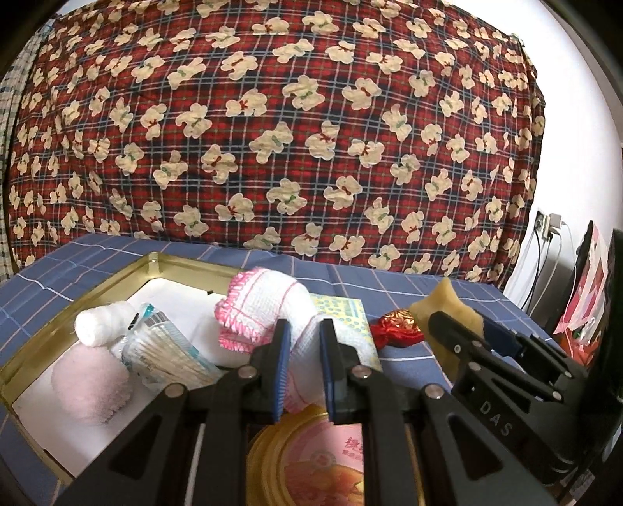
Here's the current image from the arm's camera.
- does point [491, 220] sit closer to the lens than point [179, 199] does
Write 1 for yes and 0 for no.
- 0
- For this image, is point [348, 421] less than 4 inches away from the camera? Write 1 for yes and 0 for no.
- 1
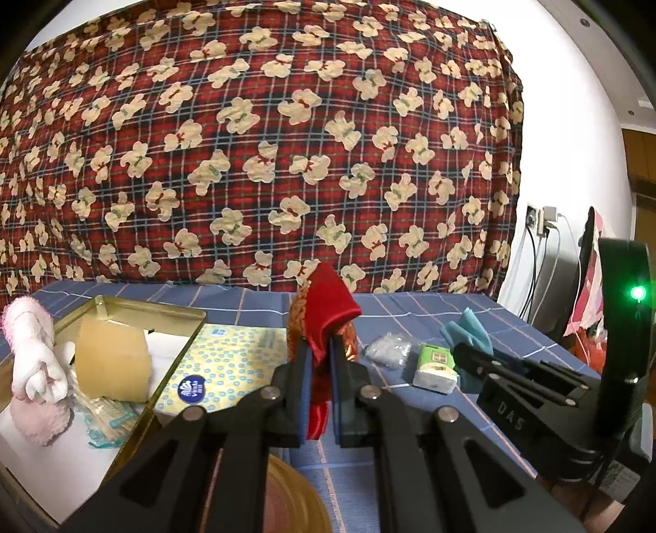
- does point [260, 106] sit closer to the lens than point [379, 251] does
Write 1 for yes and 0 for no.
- 1
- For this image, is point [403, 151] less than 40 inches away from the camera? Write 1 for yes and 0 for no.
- 1
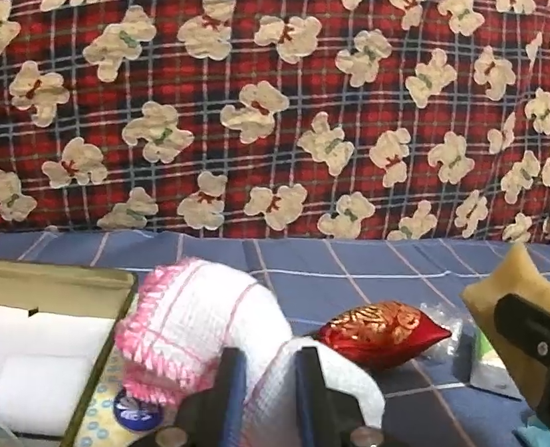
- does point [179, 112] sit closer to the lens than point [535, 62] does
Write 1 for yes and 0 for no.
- 1
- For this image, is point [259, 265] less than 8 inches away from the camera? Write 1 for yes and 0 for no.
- 0
